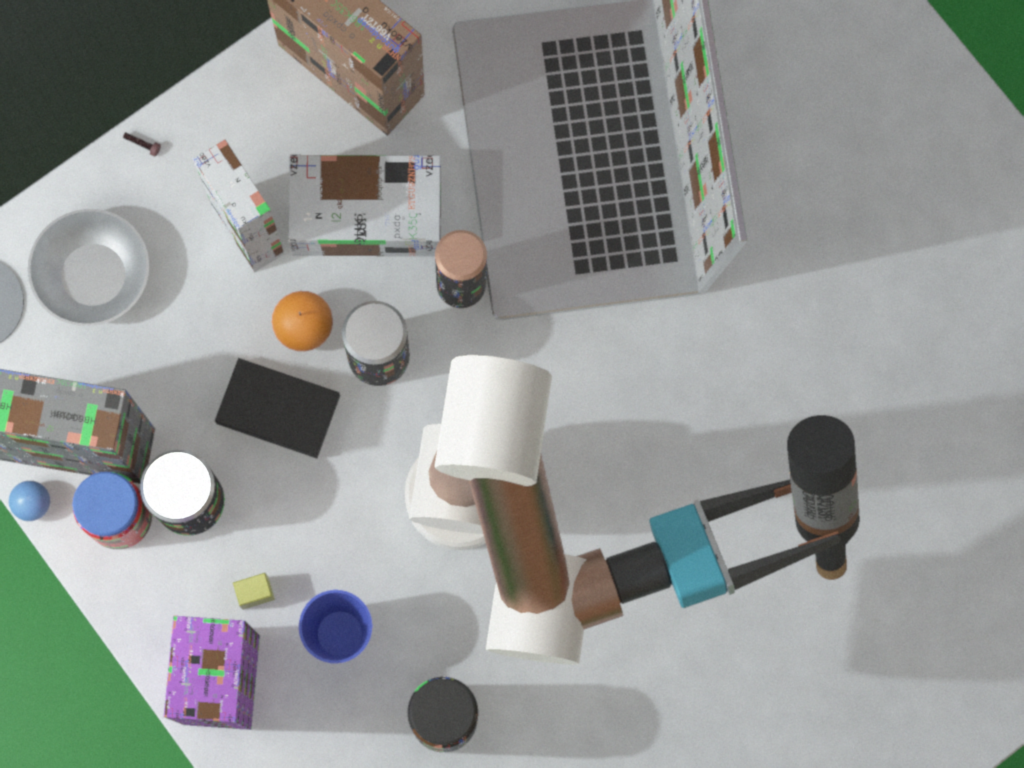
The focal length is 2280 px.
Q1. what is distance of the bowl @ (88, 267) to the camera
Answer in feet.
A1. 8.0

Q2. distance from camera to the point at (469, 260) (feet)?
A2. 7.6

Q3. What's the z-distance of the can @ (376, 343) from the camera (feet)?
A3. 7.6

Q4. Where along the depth axis is the box @ (212, 673), counting from the camera (feet)?
A4. 7.2

Q5. How far apart, point to point, are the bowl @ (88, 267) and the point at (702, 147) (feet)?
A5. 2.2

Q6. Camera distance of the point at (249, 602) (feet)?
A6. 7.7

Q7. Estimate the camera's range to the point at (541, 163). Answer in feet.
A7. 8.1

Q8. What's the range from the camera to the point at (174, 640) (feet)?
A8. 7.2

